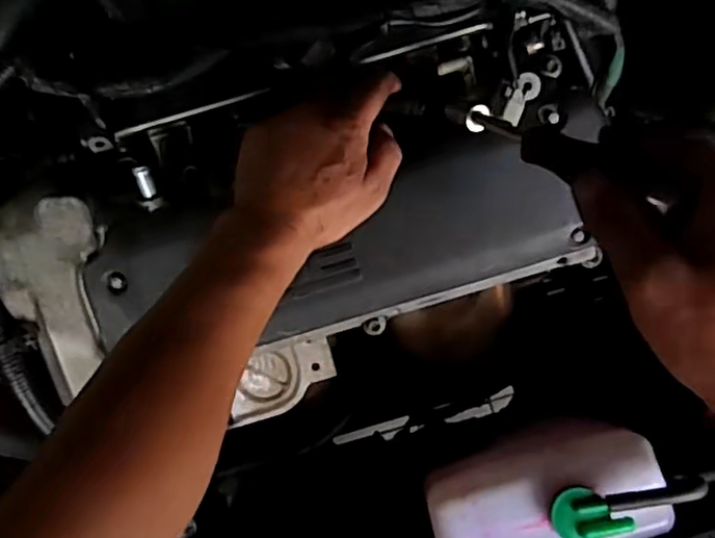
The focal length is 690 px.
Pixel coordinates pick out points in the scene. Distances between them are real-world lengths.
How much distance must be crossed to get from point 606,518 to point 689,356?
0.278 m

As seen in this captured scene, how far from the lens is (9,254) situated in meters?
0.503

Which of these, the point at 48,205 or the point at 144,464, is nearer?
the point at 144,464

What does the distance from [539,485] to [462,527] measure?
0.217ft

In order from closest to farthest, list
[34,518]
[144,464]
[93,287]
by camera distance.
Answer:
[34,518], [144,464], [93,287]

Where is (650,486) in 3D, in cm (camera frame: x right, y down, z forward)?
(21.6, 16.0, 52.2)

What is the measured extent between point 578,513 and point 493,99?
307 mm

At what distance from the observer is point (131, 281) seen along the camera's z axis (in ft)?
1.649

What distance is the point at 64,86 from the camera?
1.603ft

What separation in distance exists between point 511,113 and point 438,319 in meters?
0.269

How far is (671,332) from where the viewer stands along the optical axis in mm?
283

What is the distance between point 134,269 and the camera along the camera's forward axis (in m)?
0.503

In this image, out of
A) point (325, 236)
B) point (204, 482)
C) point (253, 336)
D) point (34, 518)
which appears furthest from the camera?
point (325, 236)

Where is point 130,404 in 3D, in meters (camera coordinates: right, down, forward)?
(-0.103, 0.061, 0.311)

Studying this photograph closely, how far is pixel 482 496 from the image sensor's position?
53.5 cm

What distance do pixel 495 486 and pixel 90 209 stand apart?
0.369m

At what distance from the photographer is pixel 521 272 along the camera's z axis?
53.6 centimetres

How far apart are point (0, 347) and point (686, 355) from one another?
458mm

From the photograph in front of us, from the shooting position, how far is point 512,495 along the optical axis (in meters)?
0.532

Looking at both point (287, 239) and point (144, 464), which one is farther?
point (287, 239)

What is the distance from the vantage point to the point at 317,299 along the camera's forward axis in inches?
20.11

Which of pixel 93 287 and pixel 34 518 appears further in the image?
pixel 93 287

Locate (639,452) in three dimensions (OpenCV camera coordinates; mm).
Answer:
(214, 138, 534)
